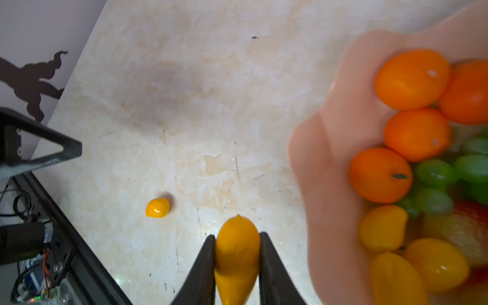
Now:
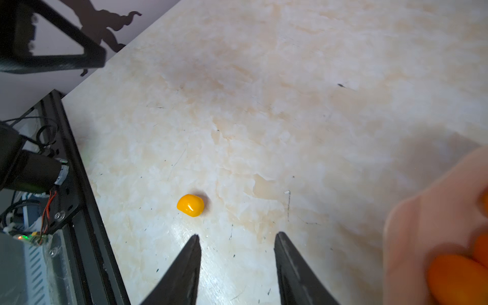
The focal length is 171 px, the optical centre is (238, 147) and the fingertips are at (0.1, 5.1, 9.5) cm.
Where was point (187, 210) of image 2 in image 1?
[155, 214]
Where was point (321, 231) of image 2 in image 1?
[268, 180]
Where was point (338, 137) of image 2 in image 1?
[263, 88]
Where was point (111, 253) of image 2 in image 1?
[111, 278]
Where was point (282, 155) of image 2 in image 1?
[221, 128]
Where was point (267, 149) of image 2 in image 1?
[208, 128]
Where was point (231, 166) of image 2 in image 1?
[182, 158]
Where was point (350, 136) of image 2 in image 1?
[273, 82]
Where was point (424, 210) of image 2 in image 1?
[327, 122]
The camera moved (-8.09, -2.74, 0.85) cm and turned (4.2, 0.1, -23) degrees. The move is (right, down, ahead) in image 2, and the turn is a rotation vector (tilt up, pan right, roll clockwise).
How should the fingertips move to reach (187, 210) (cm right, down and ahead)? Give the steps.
In image 1: (155, 214)
Lens distortion: small
With the camera's turn undone = (155, 214) rotated by (-4.2, -0.1, 23) degrees = (130, 189)
Shift in x = 130 - 187 = -57 px
Pixels from centre = 130 - 238 = -108 px
Depth = (focal length × move right - pixels from centre × move ahead) / shift = (171 × (-8.09) - (-108) × 0.85) / (-57) = (-1383.39 - (-91.8)) / (-57) = -1291.59 / (-57) = 22.7 cm
Right of the camera ≈ -6.7 cm
Down from the camera ≈ 7.7 cm
From the fingertips = (right, down, depth) - fingertips = (-6.7, 7.7, 22.7) - (0.1, 5.1, 9.5) = (-6.8, 2.6, 13.2) cm
Is that point where the fingertips would close? no
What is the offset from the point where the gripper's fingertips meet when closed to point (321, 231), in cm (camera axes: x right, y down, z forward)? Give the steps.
In image 1: (268, 180)
Lens distortion: small
With the camera's turn undone = (268, 180) rotated by (-4.2, -0.1, 23) degrees = (250, 202)
Shift in x = 250 - 321 = -71 px
Pixels from centre = 250 - 238 = 12 px
Depth = (focal length × move right - pixels from centre × move ahead) / shift = (171 × (-8.09) - 12 × 0.85) / (-71) = (-1383.39 - 10.2) / (-71) = -1393.59 / (-71) = 19.6 cm
Right of the camera ≈ 9.5 cm
Down from the camera ≈ 9.0 cm
From the fingertips = (right, down, depth) - fingertips = (9.5, 9.0, 19.6) - (0.1, 5.1, 9.5) = (9.4, 3.9, 10.1) cm
Is that point where the fingertips would close? no
